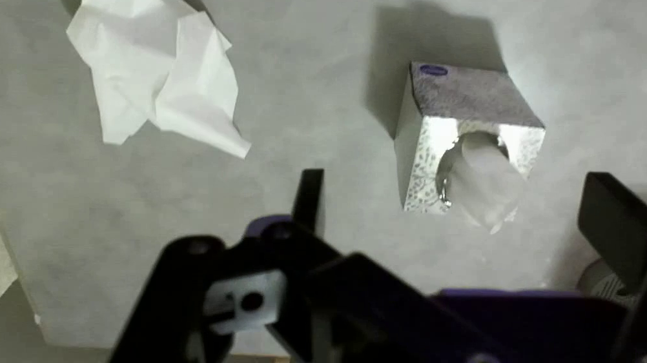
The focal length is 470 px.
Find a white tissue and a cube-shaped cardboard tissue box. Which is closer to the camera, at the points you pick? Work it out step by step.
White tissue: at (151, 46), depth ~ 50.1 cm
Cube-shaped cardboard tissue box: at (461, 100), depth ~ 44.9 cm
Depths: 44.9 < 50.1
Closer to the camera: cube-shaped cardboard tissue box
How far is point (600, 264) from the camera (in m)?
0.677
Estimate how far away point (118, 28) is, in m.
0.496
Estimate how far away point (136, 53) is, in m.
0.503
